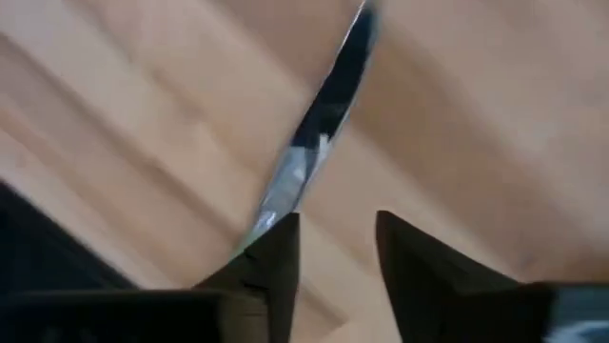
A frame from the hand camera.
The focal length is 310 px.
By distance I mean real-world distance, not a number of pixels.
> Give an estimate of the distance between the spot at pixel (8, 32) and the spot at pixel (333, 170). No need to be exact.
20 centimeters.
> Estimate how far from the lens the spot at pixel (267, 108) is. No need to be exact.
16 centimeters.
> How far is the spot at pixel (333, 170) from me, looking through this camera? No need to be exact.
17 centimeters.
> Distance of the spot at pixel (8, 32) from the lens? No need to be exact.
17 centimeters.
